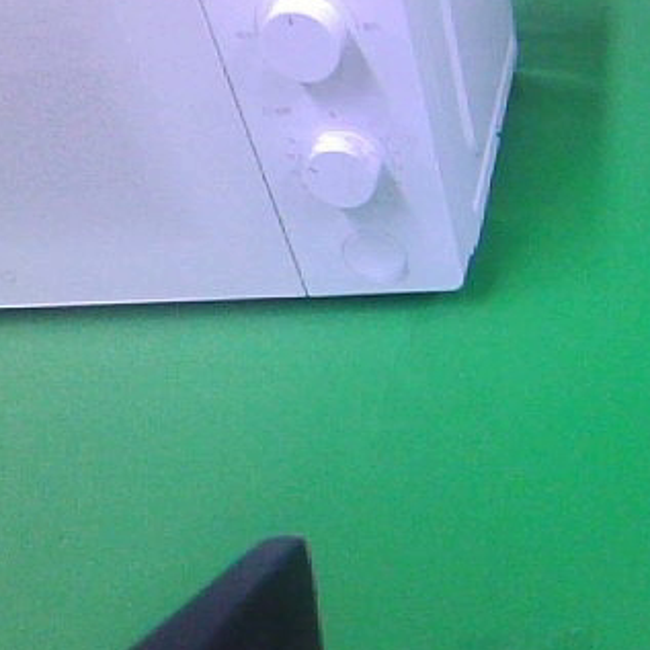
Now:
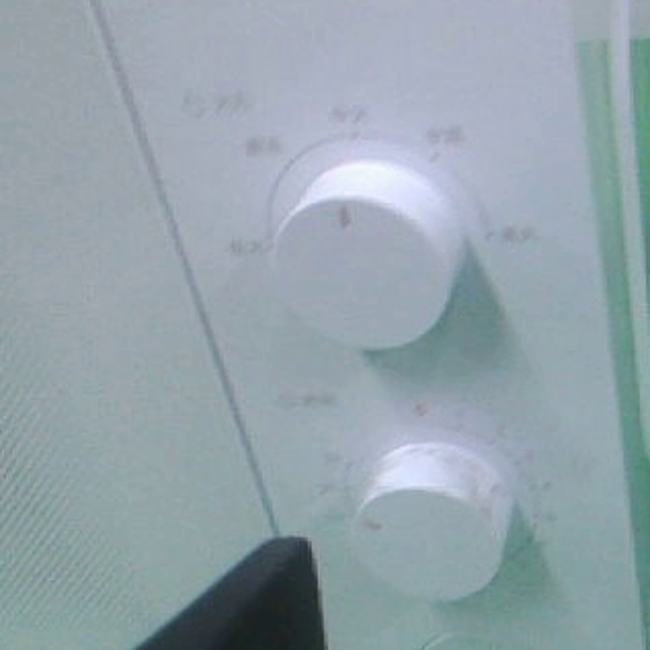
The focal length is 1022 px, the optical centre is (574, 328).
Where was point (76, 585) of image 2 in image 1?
[164, 212]
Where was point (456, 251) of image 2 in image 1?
[342, 35]
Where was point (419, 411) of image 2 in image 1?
[332, 115]
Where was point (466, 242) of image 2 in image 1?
[347, 31]
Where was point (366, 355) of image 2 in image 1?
[305, 87]
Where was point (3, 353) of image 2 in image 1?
[124, 88]
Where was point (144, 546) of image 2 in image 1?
[199, 190]
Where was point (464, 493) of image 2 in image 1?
[356, 153]
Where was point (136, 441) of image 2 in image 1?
[193, 133]
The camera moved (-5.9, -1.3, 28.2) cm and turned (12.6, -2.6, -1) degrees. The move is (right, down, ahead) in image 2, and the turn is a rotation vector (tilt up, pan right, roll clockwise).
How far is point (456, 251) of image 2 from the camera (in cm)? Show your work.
Same point in image 1: (342, 35)
Lens distortion: small
Corrected for the turn = (342, 35) rotated by (-12.6, 2.6, 1) degrees = (401, 265)
Parallax in x = 401 - 456 = -55 px
Pixels from centre = 401 - 574 = -173 px
Depth = (focal length · move right - pixels from centre · move ahead) / parallax = (1022 · (-5.9) - (-173) · 28.2) / (-55) = (-6029.8 - (-4878.6)) / (-55) = -1151.2 / (-55) = 20.9 cm
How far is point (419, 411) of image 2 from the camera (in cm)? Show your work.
Same point in image 1: (332, 115)
Lens distortion: small
Corrected for the turn = (332, 115) rotated by (-12.6, 2.6, 1) degrees = (387, 340)
Parallax in y = 340 - 411 = -71 px
Pixels from centre = 340 - 328 = 12 px
Depth = (focal length · move down - pixels from centre · move ahead) / parallax = (1022 · (-1.3) - 12 · 28.2) / (-71) = (-1328.6 - 338.4) / (-71) = -1667 / (-71) = 23.5 cm
